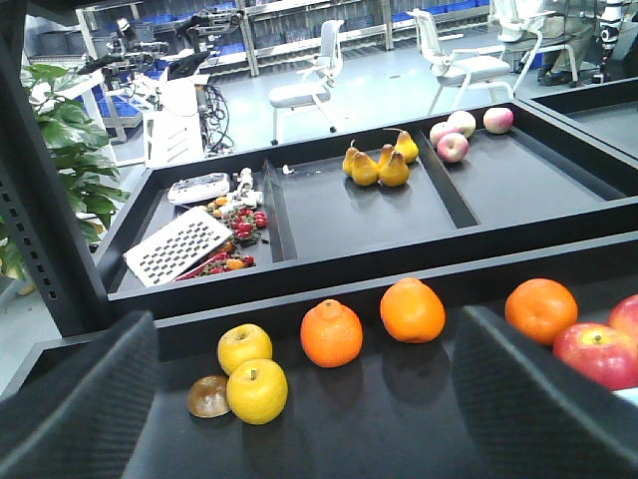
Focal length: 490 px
How far does the spot at pixel (482, 120) lie from the point of view of this shot in inches? Just the number.
58.5

What's the z-distance of the spot at pixel (393, 373) from the camera in inches? Just the number.
27.9

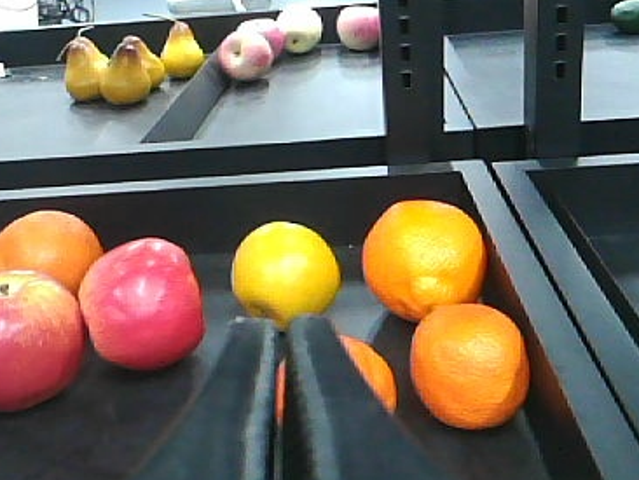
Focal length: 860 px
How far does the spot at pixel (74, 161) lie from the point of view of this shot in inches? Just the number.
35.2

What's the z-distance of the spot at pixel (25, 383) from the camera in inches? Just the number.
22.8

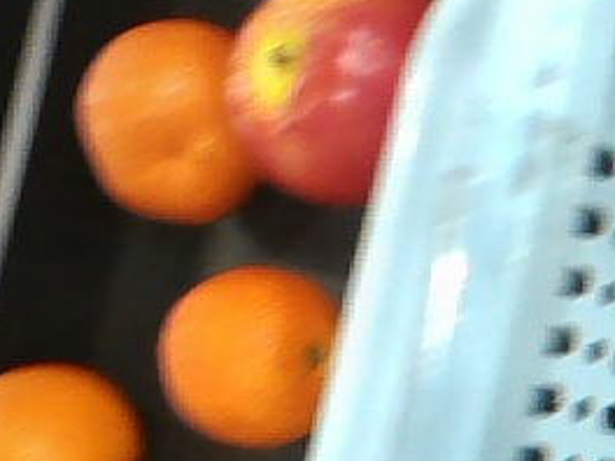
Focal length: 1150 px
How far does the spot at pixel (357, 77) lie from the point of view of this shot in inches? Just the number.
16.3

What's the z-distance of the spot at pixel (94, 243) from the camera in inches? Just the number.
24.6

